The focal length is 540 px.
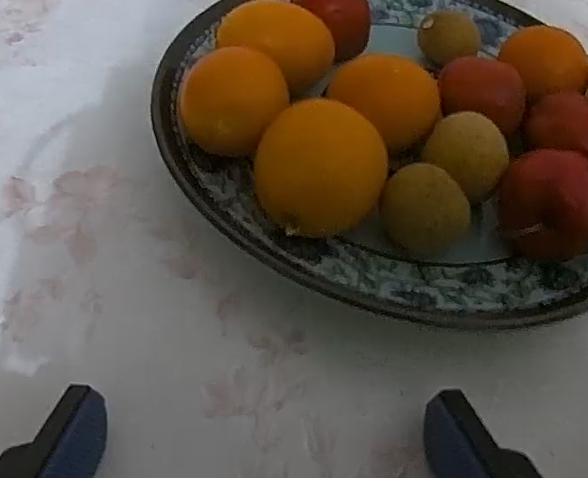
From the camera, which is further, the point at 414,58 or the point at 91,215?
the point at 414,58

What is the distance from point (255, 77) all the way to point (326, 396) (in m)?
0.085

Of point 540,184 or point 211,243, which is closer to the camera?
point 540,184

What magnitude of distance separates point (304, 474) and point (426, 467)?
28 millimetres

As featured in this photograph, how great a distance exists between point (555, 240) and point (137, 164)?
0.127 m

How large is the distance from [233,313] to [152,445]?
40 mm

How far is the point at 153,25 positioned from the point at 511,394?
20.8 cm

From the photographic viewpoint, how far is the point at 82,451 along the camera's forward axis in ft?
0.315

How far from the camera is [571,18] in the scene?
0.256 meters

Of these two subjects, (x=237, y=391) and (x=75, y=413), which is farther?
(x=237, y=391)

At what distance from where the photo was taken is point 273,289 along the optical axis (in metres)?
0.140

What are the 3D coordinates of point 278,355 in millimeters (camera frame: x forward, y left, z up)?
(129, 4, -28)

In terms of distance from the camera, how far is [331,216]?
129mm

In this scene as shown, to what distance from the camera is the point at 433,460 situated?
10.9cm

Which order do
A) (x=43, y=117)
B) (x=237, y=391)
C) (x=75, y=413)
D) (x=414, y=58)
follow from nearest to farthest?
(x=75, y=413), (x=237, y=391), (x=43, y=117), (x=414, y=58)

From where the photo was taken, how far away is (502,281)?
5.35 inches

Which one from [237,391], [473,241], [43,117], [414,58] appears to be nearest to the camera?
[237,391]

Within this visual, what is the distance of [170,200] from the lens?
0.518 ft

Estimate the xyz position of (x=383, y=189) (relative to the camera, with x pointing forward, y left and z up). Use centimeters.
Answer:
(13.7, -2.3, 1.3)

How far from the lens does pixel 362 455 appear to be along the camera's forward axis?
0.115 m

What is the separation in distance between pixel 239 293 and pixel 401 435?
2.17 inches

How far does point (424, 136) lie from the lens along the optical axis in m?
0.150

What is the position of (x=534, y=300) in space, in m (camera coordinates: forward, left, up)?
(0.127, -0.062, -0.015)
